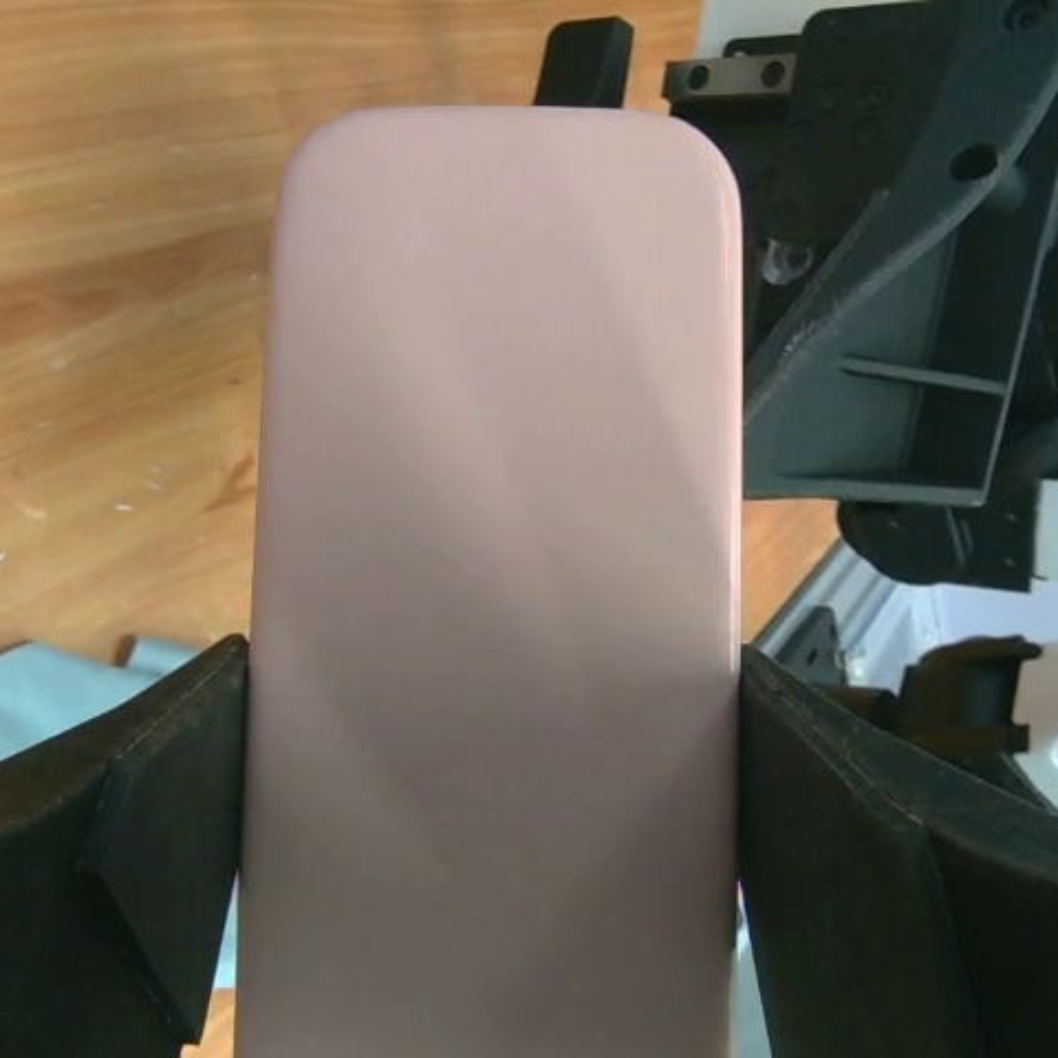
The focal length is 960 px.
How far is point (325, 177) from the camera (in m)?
0.131
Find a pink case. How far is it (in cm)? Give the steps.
Location: (501, 373)
Opposite edges: (254, 579), (738, 590)
Apparent size = √((738 - 254)² + (590 - 579)²) = 484 px
Real size ≈ 6.5 cm
Distance from the camera = focal length · real size / apparent size = 960 · 6.5 / 484 = 12.9 cm
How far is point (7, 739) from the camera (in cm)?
22.7
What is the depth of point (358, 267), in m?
0.129
